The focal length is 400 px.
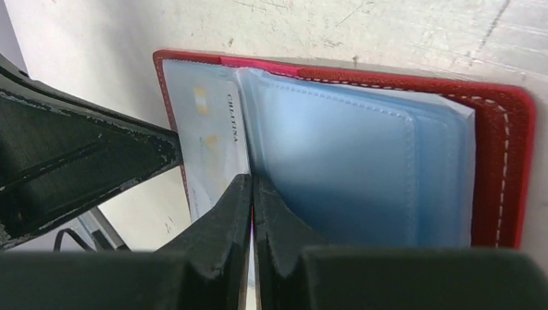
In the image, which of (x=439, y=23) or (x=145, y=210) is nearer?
(x=439, y=23)

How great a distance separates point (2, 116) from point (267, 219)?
0.420 ft

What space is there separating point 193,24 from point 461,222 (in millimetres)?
118

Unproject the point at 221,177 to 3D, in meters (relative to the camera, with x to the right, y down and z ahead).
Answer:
(-0.022, 0.009, 0.168)

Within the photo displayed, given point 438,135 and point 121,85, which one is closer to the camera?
point 438,135

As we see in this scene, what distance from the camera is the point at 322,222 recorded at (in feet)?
0.417

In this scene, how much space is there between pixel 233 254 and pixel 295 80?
0.058 meters

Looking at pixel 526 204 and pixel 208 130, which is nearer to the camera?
pixel 526 204

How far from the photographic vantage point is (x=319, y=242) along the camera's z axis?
8.6cm

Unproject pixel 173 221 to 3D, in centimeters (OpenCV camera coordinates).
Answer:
(-6.7, 4.4, 26.7)

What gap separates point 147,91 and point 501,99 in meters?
0.180

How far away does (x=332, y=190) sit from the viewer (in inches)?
4.65

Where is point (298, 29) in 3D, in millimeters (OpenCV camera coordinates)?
(7, -36, 113)

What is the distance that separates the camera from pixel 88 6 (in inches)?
9.42

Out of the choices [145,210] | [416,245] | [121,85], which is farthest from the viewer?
[145,210]

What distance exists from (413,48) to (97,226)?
19.26 inches

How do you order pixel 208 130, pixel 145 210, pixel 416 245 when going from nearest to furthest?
pixel 416 245 < pixel 208 130 < pixel 145 210

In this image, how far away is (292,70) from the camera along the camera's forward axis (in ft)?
0.393

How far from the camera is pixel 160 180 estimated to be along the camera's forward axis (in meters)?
0.256

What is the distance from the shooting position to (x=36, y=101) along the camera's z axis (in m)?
0.158

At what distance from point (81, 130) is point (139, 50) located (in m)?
0.058

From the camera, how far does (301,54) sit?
11.7 cm

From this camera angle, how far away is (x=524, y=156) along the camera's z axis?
8.0 cm
